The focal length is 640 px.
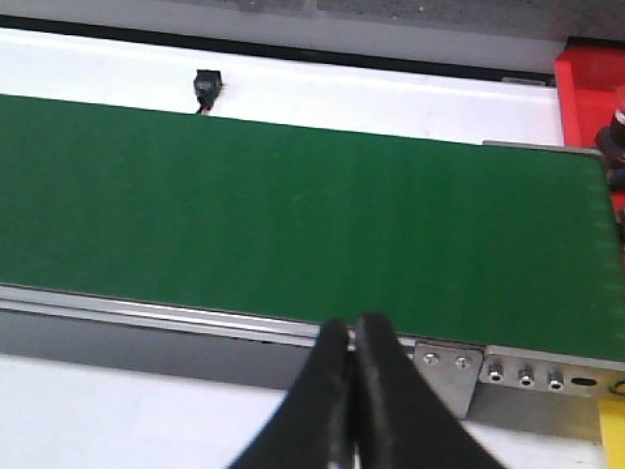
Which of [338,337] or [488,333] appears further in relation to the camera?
[488,333]

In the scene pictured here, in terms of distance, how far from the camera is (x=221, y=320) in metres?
0.330

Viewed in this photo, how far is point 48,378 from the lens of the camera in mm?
387

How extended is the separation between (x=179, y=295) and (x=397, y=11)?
319mm

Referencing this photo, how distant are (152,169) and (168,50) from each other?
24.8 centimetres

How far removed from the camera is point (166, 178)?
1.282 feet

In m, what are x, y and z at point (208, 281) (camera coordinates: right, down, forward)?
(-0.054, 0.024, 0.339)

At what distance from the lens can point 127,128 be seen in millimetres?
422

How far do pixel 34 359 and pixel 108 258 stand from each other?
0.299ft

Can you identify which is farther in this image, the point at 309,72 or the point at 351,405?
the point at 309,72

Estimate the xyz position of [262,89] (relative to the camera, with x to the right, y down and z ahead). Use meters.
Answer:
(-0.044, -0.127, 0.561)

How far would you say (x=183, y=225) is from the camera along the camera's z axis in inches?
14.41

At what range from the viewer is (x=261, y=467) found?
0.236 feet

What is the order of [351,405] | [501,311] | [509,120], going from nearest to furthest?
[351,405] < [501,311] < [509,120]

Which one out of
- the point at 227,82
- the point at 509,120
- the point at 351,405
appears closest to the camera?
the point at 351,405

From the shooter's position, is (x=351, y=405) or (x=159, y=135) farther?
(x=159, y=135)

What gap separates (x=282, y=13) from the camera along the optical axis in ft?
1.826

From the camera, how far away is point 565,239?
351mm

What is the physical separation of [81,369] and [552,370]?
10.30 inches

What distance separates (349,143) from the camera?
0.407 metres

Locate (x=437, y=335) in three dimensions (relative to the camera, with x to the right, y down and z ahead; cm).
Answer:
(6.1, 4.9, 31.4)

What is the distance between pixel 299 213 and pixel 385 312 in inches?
3.22

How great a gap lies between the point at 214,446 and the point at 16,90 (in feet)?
1.233
